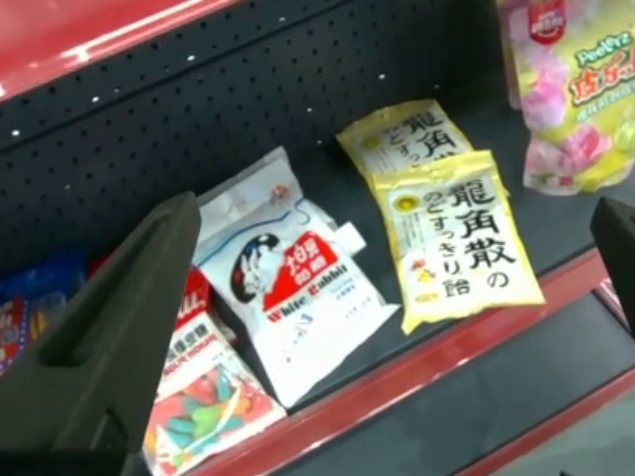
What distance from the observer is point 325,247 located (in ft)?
1.667

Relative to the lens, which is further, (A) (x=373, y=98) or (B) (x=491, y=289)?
(A) (x=373, y=98)

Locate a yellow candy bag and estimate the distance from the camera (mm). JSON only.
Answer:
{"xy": [463, 234], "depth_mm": 502}

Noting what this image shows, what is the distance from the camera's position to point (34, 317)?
1.793 feet

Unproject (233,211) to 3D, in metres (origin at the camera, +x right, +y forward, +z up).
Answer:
(-0.086, 0.543, 0.027)

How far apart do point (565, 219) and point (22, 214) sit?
1.844ft

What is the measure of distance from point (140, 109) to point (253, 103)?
0.115 meters

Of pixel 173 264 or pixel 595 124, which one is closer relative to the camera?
pixel 173 264

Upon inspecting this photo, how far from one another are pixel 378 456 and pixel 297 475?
0.128 metres

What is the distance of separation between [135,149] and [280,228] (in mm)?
175

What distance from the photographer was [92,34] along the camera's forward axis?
0.459ft

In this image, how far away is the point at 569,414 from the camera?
2.594 ft

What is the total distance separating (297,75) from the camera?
1.850 ft

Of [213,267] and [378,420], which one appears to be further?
[378,420]

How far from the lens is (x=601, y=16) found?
16.71 inches

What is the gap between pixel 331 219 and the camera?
1.837ft

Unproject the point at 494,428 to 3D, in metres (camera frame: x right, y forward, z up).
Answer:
(0.276, 0.783, -0.299)

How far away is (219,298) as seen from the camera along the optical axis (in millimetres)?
511
